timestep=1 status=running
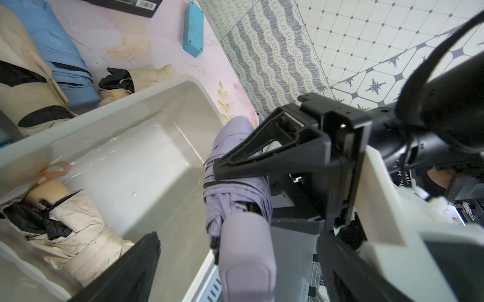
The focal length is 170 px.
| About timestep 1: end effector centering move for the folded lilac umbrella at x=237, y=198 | 0.0 in left and 0.4 in up |
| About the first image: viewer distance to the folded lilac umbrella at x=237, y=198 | 4.4 in |
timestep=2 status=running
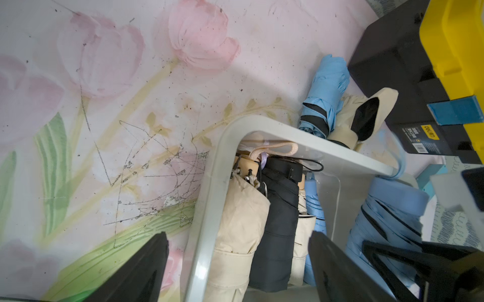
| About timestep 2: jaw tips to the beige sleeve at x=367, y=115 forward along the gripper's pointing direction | 8.4 in |
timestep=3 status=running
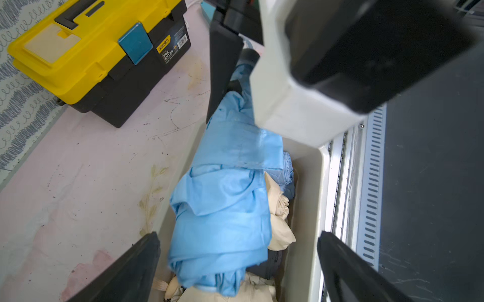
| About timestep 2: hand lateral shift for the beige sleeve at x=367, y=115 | 8.5 in right |
